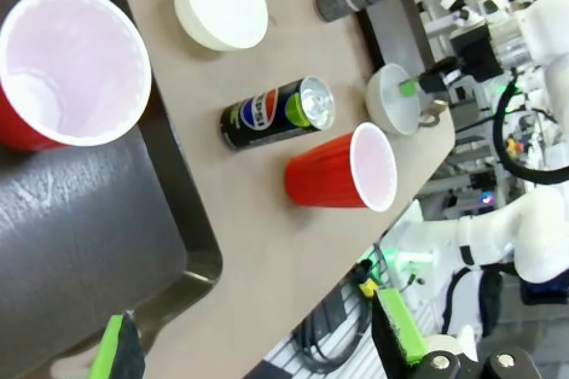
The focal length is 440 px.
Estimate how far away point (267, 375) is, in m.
0.638
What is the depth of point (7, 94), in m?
0.226
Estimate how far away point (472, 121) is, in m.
2.223
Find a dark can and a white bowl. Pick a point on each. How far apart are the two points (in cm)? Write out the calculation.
Dark can: at (295, 109), depth ~ 39.2 cm
White bowl: at (222, 12), depth ~ 46.9 cm
Difference in the image plane ~ 13.2 cm
Depth difference = 46.9 - 39.2 = 7.7 cm
Distance = sqrt(difference in the image plane**2 + depth difference**2) = sqrt(13.2**2 + 7.7**2) = 15.3 cm
